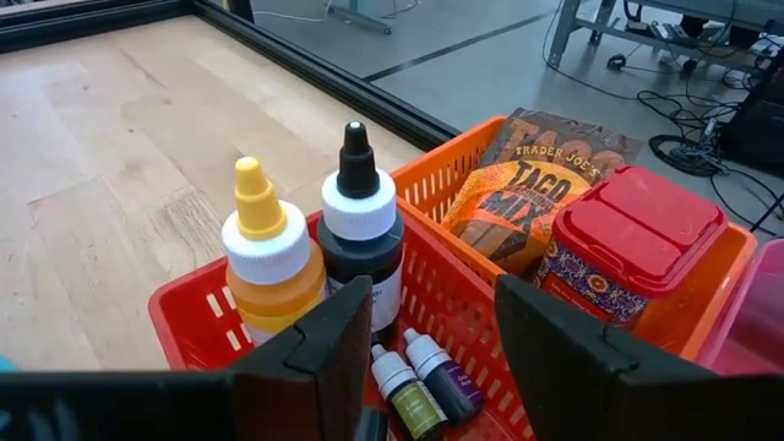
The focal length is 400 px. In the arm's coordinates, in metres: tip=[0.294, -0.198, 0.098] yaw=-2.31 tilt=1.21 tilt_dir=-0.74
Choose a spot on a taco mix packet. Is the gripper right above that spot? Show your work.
Taco mix packet: at (527, 184)
Where the gripper would land: (420, 409)
Error right in the picture ≈ 0.068 m
Error up in the picture ≈ 0.119 m
Picture right, in the arm's axes = (cos(yaw), sin(yaw)) = (cos(-2.31), sin(-2.31)) = (-0.674, -0.739)
Picture up, in the arm's axes = (-sin(yaw), cos(yaw)) = (0.739, -0.674)
Move = error right × picture right + error up × picture up = 0.068 × (-0.674, -0.739) + 0.119 × (0.739, -0.674) = (0.042, -0.130) m
Target = tip + move = (0.294, -0.198) + (0.042, -0.130) = (0.336, -0.328) m
Length of the move = √(0.042² + (-0.130)²) = 0.137 m
Lined up (within 0.02 m)? 0.137 ≥ 0.02, so no
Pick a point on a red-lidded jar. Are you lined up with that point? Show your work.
Red-lidded jar: at (631, 239)
Where the gripper would land: (420, 409)
Error right in the picture ≈ 0.077 m
Error up in the picture ≈ 0.035 m
Picture right, in the arm's axes = (cos(yaw), sin(yaw)) = (cos(-2.31), sin(-2.31)) = (-0.674, -0.739)
Picture up, in the arm's axes = (-sin(yaw), cos(yaw)) = (0.739, -0.674)
Move = error right × picture right + error up × picture up = 0.077 × (-0.674, -0.739) + 0.035 × (0.739, -0.674) = (-0.026, -0.080) m
Target = tip + move = (0.294, -0.198) + (-0.026, -0.080) = (0.268, -0.278) m
Length of the move = √((-0.026)² + (-0.080)²) = 0.084 m
Lined up (within 0.02 m)? 0.084 ≥ 0.02, so no
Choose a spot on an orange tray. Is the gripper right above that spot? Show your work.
Orange tray: at (444, 173)
Where the gripper would land: (420, 409)
Error right in the picture ≈ 0.019 m
Error up in the picture ≈ 0.127 m
Picture right, in the arm's axes = (cos(yaw), sin(yaw)) = (cos(-2.31), sin(-2.31)) = (-0.674, -0.739)
Picture up, in the arm's axes = (-sin(yaw), cos(yaw)) = (0.739, -0.674)
Move = error right × picture right + error up × picture up = 0.019 × (-0.674, -0.739) + 0.127 × (0.739, -0.674) = (0.081, -0.100) m
Target = tip + move = (0.294, -0.198) + (0.081, -0.100) = (0.375, -0.298) m
Length of the move = √(0.081² + (-0.100)²) = 0.129 m
Lined up (within 0.02 m)? 0.129 ≥ 0.02, so no
